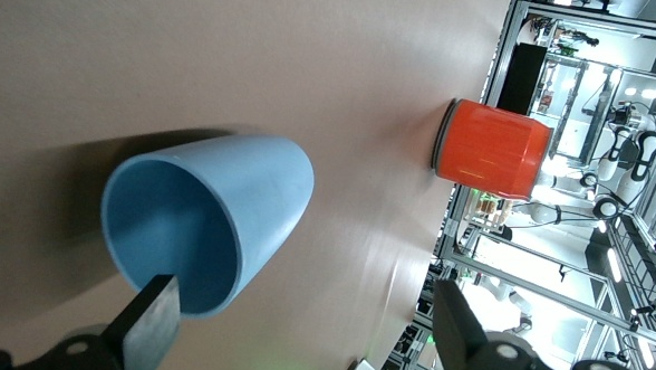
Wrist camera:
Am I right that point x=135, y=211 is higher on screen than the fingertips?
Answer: yes
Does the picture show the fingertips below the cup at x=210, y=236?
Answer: yes
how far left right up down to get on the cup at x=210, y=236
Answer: left 5.9 centimeters; up 0.1 centimeters
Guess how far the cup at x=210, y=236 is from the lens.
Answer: approx. 24.1 centimeters
